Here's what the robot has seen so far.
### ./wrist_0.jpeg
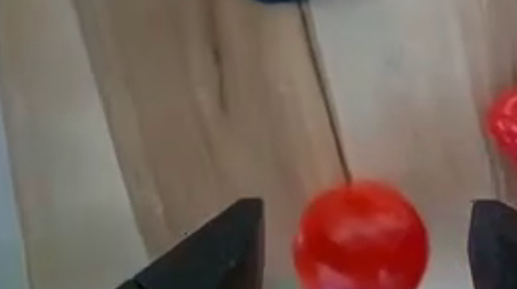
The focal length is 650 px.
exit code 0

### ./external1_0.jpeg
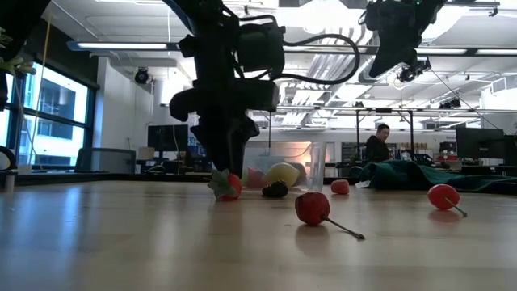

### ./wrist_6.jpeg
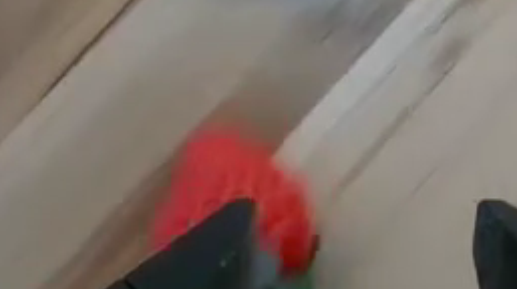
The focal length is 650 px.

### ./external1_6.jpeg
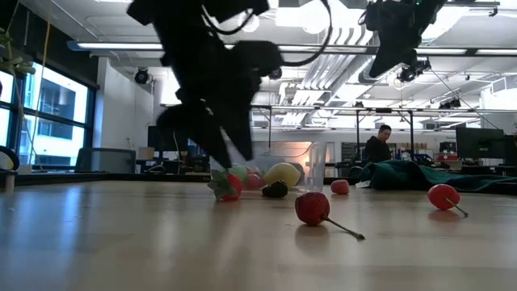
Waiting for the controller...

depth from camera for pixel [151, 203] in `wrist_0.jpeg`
13.0 centimetres
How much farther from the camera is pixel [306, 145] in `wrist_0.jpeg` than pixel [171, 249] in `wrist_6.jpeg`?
4.1 centimetres
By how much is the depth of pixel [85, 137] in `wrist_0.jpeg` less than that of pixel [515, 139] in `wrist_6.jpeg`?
2.4 centimetres
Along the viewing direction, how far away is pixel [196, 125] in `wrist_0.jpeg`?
12.8 centimetres
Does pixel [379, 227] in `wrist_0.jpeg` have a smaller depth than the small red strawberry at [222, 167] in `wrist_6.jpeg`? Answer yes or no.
Yes
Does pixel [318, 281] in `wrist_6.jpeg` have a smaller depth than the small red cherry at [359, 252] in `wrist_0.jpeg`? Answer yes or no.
No
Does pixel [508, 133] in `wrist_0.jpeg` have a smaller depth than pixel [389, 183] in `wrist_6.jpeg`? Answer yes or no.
Yes
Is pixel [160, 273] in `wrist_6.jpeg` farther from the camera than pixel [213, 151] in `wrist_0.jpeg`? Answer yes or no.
No
